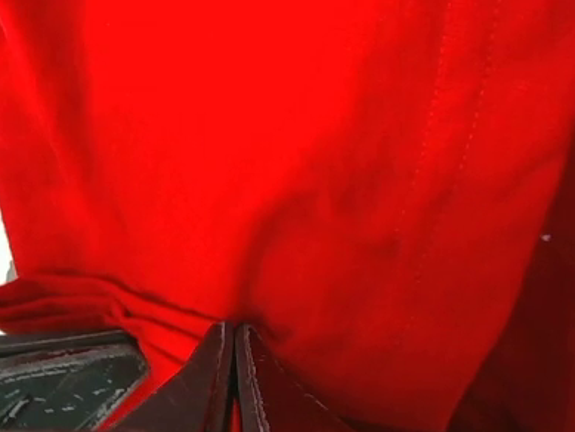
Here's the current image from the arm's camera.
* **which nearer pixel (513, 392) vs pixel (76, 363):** Pixel (513, 392)
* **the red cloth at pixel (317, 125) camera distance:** 0.112 metres
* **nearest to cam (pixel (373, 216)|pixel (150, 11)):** Pixel (373, 216)
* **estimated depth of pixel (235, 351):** 0.128 metres
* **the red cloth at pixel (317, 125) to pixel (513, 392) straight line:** 0.060 metres
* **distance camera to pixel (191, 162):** 0.138 metres
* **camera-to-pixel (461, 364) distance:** 0.105 metres
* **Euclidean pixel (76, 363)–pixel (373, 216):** 0.103 metres
